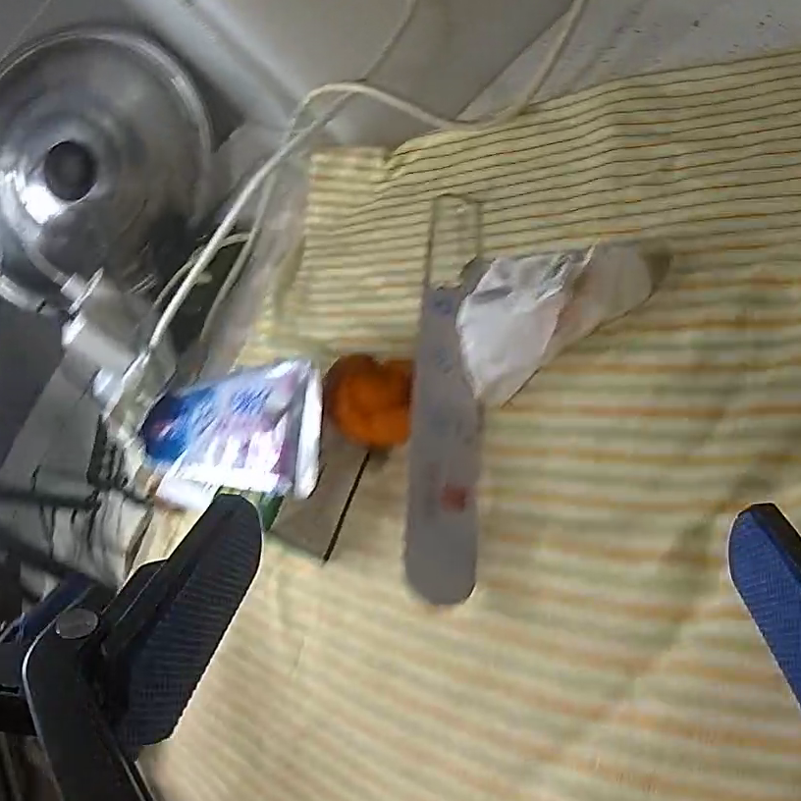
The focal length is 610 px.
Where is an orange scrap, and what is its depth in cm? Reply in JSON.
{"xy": [372, 398], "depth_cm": 25.5}
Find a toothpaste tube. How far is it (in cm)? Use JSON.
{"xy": [239, 421], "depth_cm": 26.4}
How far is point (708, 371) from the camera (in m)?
0.210
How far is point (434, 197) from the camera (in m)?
0.365
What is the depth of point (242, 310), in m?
0.436
